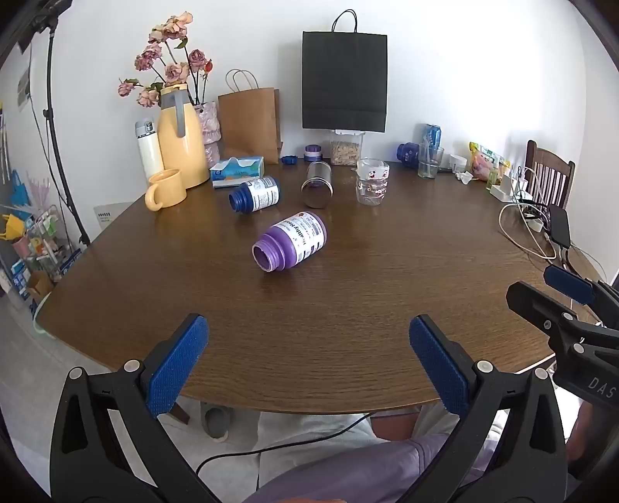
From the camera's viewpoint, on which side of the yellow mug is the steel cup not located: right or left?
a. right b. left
b. left
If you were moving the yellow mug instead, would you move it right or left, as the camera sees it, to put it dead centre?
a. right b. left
a. right
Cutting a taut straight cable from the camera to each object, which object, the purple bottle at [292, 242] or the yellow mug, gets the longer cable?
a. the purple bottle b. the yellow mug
b. the yellow mug
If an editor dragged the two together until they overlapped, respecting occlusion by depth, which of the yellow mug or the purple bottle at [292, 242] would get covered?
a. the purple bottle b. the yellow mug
b. the yellow mug
